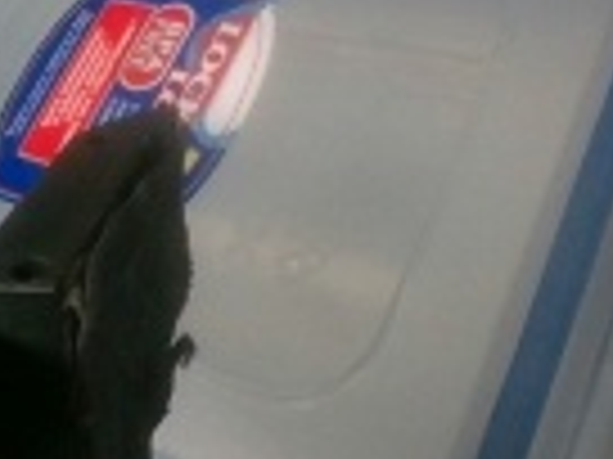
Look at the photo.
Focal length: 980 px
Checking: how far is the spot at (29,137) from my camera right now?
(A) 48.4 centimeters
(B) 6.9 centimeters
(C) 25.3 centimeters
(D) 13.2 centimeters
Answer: (D)
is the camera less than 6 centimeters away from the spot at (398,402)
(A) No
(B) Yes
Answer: (A)
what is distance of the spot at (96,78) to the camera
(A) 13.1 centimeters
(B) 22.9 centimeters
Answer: (A)
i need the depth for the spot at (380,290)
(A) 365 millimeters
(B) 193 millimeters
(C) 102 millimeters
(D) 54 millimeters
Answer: (C)
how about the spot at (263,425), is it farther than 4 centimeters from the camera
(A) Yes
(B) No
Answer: (A)
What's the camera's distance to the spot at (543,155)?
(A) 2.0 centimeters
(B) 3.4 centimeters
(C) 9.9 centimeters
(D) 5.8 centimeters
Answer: (C)
